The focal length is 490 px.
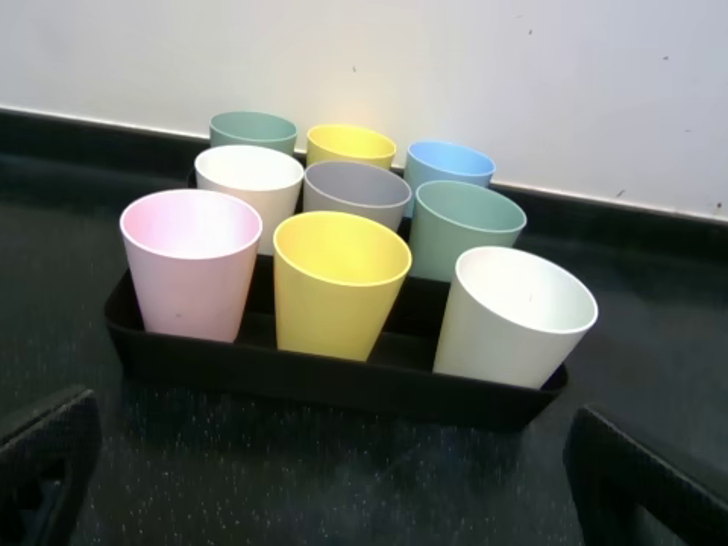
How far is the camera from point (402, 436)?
0.922 feet

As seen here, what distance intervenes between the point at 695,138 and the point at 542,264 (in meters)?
0.304

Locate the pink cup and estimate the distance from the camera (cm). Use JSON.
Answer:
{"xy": [193, 263], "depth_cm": 23.3}

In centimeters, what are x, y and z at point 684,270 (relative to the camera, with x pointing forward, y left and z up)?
(53.2, -32.1, 0.2)

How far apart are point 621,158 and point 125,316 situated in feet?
1.509

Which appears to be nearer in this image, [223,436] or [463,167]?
[223,436]

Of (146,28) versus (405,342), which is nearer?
(405,342)

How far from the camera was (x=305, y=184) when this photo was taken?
1.094 feet

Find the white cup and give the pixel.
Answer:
(514, 313)

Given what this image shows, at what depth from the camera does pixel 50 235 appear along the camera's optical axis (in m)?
0.368

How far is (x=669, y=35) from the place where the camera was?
441mm

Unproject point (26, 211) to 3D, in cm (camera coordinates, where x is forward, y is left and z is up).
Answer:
(38.9, 28.8, 5.3)

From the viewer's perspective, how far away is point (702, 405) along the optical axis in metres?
0.358

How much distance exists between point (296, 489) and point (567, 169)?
0.401 m

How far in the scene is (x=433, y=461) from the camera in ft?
0.891

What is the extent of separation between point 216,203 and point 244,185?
0.200 ft

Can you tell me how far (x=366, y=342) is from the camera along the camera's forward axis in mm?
281

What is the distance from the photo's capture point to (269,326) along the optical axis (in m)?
0.329

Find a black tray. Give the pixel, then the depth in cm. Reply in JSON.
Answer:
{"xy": [334, 389], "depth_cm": 27.6}
